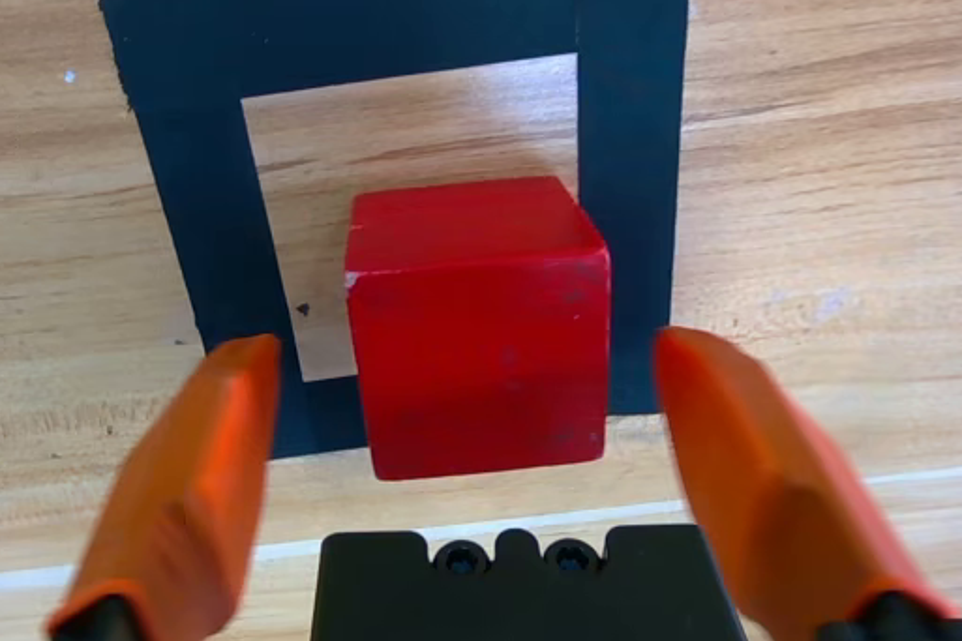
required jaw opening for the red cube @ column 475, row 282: 0.039 m
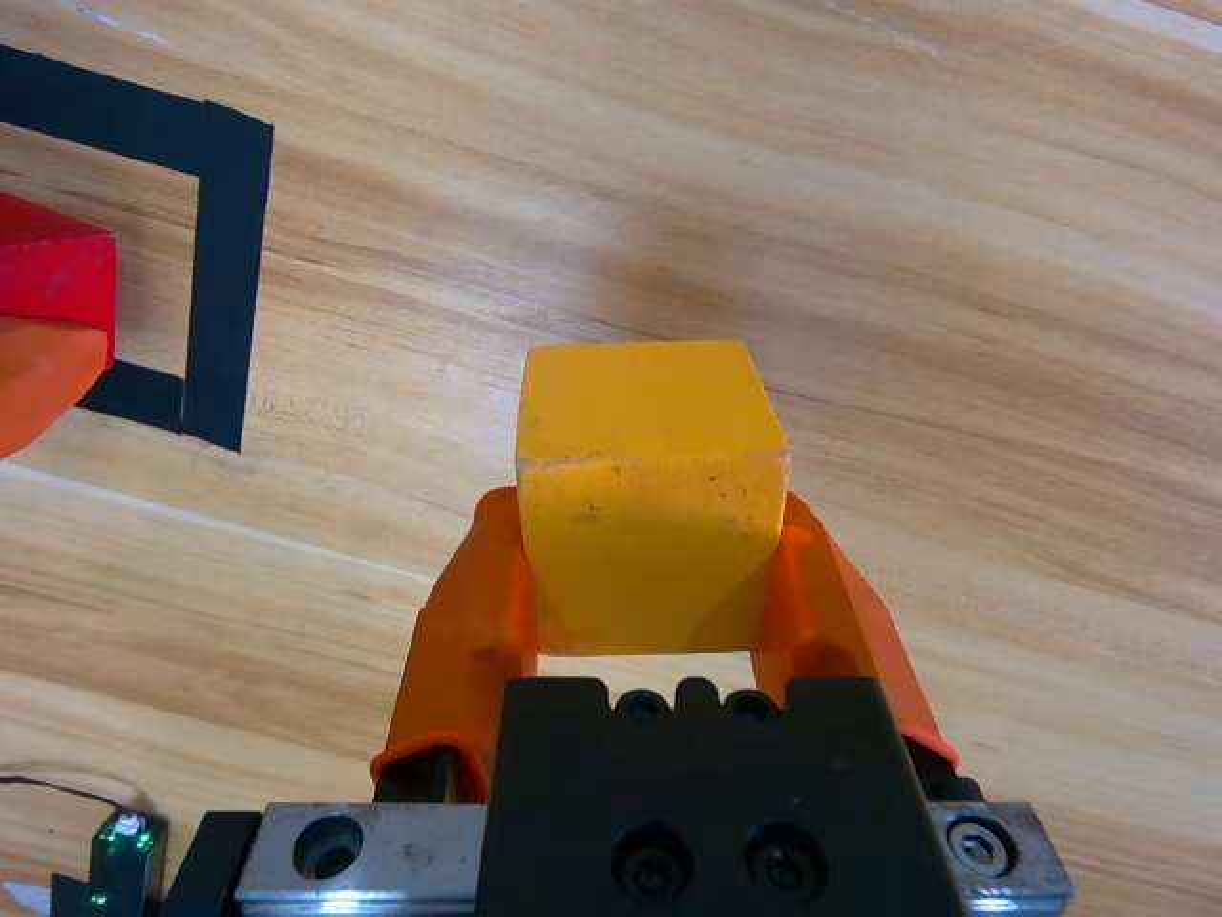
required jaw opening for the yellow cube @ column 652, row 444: 0.039 m
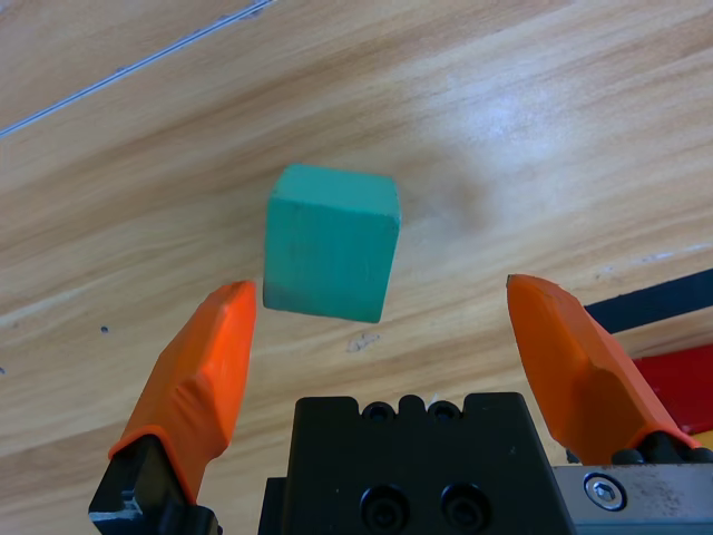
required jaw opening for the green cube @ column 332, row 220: 0.040 m
